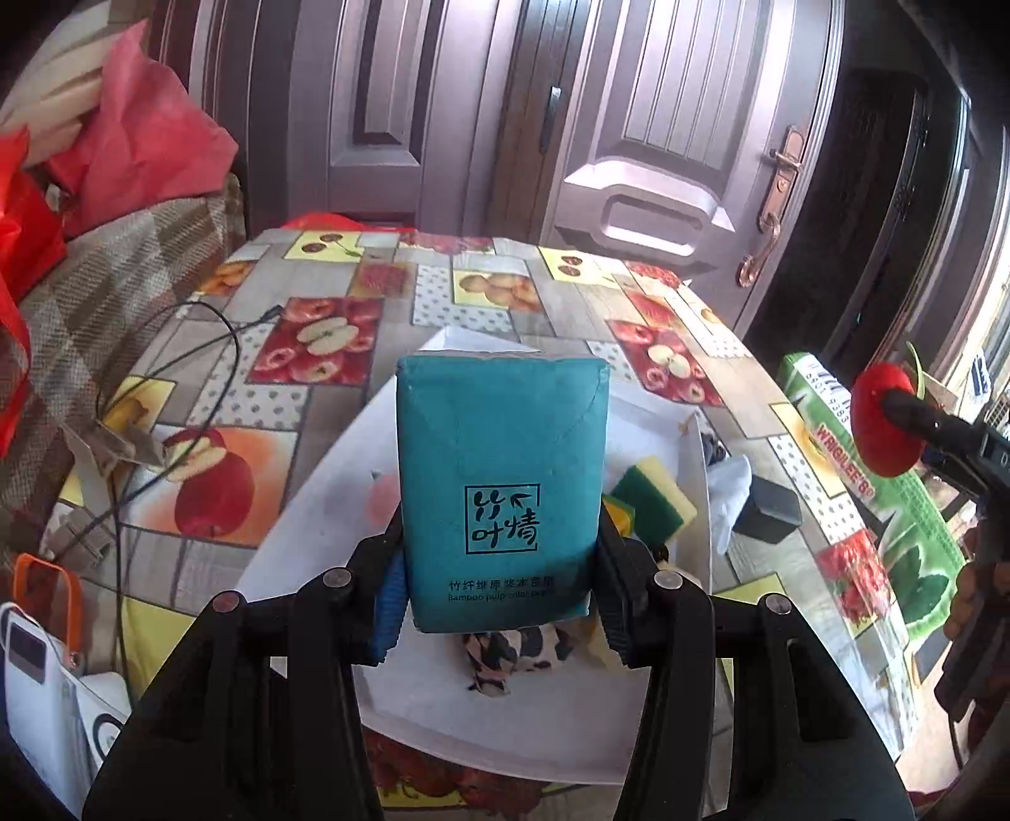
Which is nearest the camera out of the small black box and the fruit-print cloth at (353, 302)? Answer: The small black box.
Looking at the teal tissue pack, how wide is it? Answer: 4.8 cm.
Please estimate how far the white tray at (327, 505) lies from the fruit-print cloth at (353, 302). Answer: 27.6 cm.
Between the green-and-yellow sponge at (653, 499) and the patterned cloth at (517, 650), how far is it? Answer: 14.1 cm.
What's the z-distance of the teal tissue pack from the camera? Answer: 8.7 cm.
